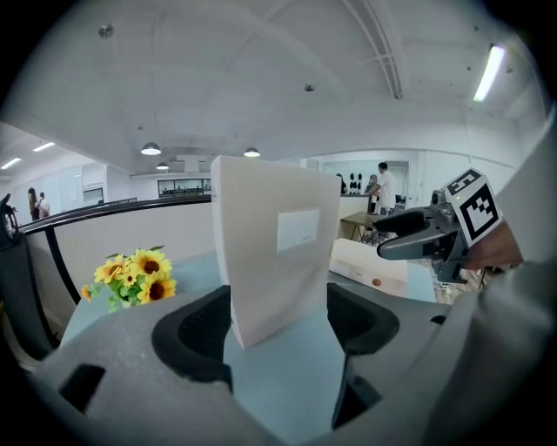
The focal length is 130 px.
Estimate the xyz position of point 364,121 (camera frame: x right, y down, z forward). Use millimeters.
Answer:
(2156, -2426, 2383)

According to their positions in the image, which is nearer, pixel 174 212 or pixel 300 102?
pixel 174 212

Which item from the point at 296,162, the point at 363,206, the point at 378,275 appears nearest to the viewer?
the point at 378,275

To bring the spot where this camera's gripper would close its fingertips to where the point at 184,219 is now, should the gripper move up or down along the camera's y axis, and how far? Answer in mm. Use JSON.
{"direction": "up", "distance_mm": 60}

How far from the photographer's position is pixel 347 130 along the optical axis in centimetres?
276.3

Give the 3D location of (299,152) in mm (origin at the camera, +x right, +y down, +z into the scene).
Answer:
(804, -2319, 4091)

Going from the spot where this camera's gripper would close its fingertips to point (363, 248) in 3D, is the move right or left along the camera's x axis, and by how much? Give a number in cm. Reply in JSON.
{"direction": "right", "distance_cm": 37.5}

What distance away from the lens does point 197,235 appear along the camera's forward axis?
1.717ft

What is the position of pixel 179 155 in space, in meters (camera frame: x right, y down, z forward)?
(-4.353, -2.951, 4.785)

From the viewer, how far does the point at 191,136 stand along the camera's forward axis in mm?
4152

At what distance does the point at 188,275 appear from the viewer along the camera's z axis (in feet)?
1.30

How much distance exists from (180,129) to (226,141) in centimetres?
208.1

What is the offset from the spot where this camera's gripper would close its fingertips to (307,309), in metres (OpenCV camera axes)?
(0.068, 0.161, 0.165)

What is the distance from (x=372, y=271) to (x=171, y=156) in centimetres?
720.4

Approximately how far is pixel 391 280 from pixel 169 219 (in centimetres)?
80.4

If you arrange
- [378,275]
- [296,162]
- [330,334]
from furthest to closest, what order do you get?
[296,162]
[378,275]
[330,334]

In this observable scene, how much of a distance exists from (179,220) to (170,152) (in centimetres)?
662.5

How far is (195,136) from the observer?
4245 mm

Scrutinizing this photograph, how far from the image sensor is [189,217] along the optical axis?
1.604ft

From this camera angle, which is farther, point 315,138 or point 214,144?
point 214,144

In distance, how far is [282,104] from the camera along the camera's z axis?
10.039ft

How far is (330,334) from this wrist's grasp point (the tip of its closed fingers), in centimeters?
24.7

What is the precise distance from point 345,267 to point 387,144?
11.193 feet

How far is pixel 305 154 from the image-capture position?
3.94m

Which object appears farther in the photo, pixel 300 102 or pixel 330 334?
pixel 300 102

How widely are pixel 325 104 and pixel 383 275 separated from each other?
4521mm

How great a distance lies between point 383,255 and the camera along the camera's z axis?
160 millimetres
